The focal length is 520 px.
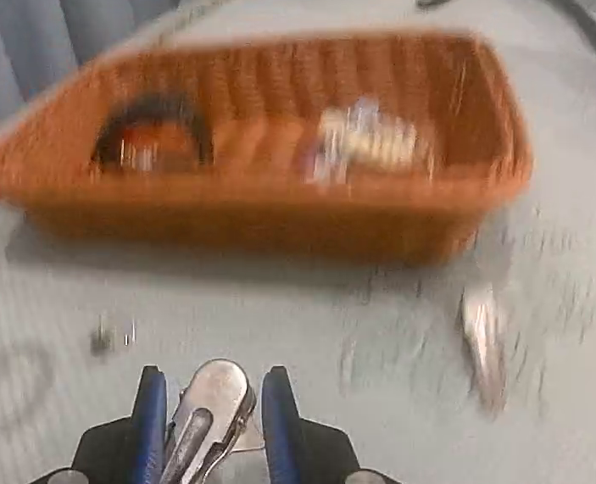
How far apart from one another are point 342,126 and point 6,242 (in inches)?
8.93

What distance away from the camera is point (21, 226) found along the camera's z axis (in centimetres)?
31.9

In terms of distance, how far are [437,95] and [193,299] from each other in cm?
21.0

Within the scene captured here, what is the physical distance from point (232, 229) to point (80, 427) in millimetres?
112

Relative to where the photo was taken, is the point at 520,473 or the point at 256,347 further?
the point at 256,347

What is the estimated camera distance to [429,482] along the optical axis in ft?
0.528

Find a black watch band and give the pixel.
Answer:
(152,125)

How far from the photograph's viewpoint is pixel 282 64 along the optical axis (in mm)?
352

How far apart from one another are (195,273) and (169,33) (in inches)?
24.09

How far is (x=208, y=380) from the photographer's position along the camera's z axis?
122mm

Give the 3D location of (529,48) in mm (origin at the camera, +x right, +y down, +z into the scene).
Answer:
(268, -216, 523)

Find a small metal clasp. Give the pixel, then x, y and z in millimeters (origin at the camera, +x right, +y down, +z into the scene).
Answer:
[114,337], at (-84, 44, 228)

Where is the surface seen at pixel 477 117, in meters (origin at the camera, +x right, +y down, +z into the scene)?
(0.097, -0.066, 0.261)

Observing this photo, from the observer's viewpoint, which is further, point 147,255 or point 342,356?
point 147,255

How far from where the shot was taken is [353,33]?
336 millimetres

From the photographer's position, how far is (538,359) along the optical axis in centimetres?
19.6

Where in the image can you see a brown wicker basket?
(262, 219)

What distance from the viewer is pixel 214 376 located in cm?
12.3

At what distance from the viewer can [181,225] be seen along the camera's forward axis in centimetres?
24.7

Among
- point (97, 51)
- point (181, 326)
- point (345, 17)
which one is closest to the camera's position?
point (181, 326)

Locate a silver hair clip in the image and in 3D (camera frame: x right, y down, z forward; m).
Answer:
(207, 426), at (-0.020, 0.042, 0.113)
